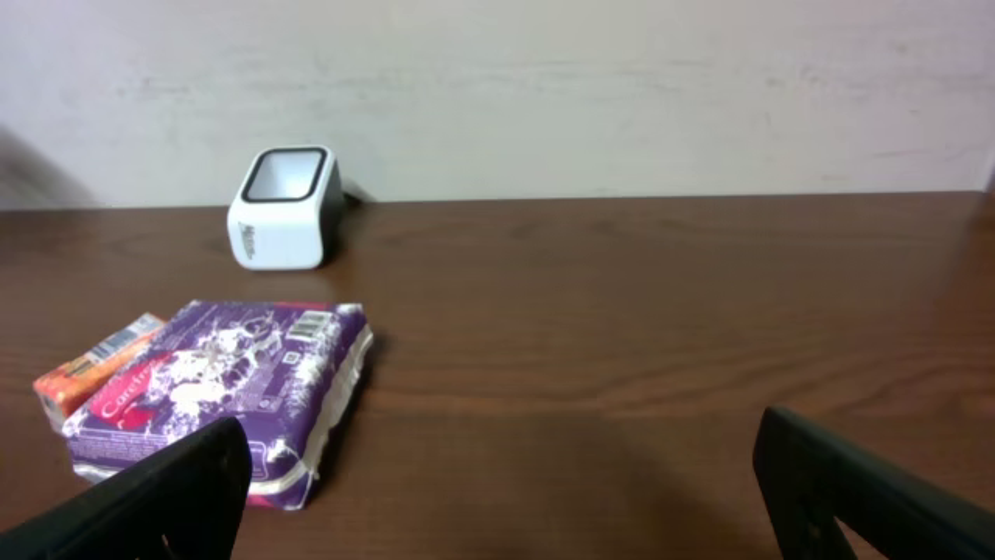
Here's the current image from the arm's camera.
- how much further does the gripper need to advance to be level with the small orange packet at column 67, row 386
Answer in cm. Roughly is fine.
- Still 16 centimeters.
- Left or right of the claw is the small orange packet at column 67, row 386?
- Hmm, left.
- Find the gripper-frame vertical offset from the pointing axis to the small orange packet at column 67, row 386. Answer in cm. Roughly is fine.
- It's 10 centimeters down in the gripper's frame.
